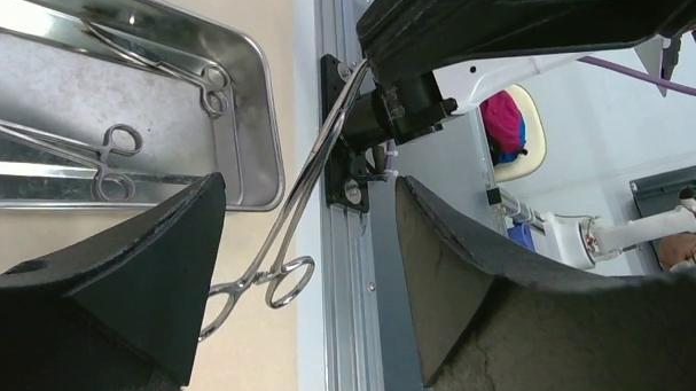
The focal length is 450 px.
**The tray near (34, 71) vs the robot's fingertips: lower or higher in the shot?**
Higher.

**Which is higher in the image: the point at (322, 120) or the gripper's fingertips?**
The point at (322, 120).

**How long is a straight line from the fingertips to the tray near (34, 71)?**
23.4 cm.

